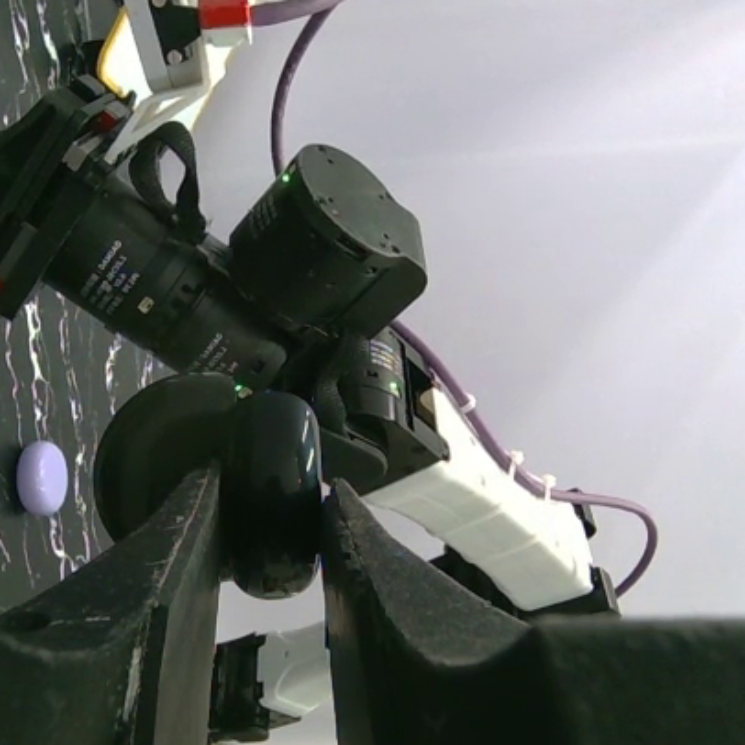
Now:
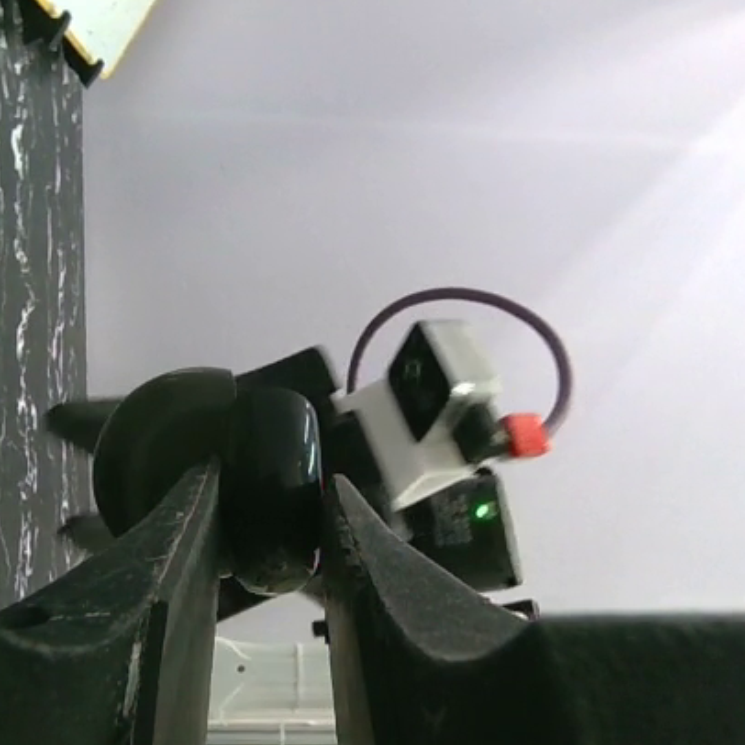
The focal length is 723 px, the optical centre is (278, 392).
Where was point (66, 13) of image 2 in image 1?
[132, 92]
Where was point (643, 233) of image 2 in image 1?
[715, 230]
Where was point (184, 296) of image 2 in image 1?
hidden
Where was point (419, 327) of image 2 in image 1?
moved
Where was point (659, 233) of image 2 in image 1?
[733, 228]
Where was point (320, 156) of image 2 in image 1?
hidden
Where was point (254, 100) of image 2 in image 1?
hidden
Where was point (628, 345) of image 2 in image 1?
[714, 344]
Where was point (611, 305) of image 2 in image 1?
[690, 305]
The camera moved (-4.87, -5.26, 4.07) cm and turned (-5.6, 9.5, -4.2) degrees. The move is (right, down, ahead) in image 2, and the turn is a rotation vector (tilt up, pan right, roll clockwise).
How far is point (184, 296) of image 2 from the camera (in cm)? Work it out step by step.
Match in image 1: hidden, so can't triangulate
Depth ~ 85.2 cm
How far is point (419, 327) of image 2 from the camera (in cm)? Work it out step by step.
Match in image 1: it moved, so can't triangulate
Depth ~ 30.6 cm
